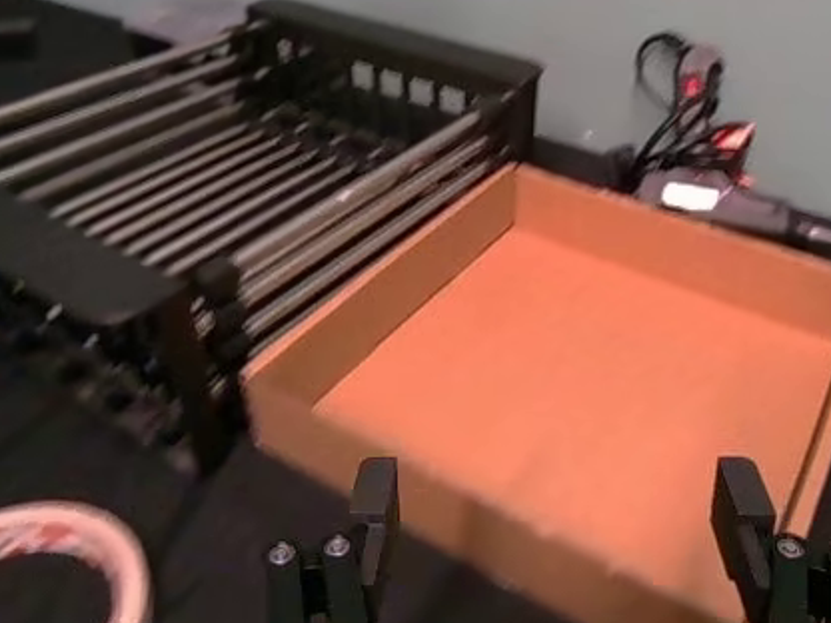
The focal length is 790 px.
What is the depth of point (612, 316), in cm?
39.5
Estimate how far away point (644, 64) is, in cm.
50.0
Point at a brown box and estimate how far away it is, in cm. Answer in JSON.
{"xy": [558, 354], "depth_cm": 36.9}
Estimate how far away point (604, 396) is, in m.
0.347
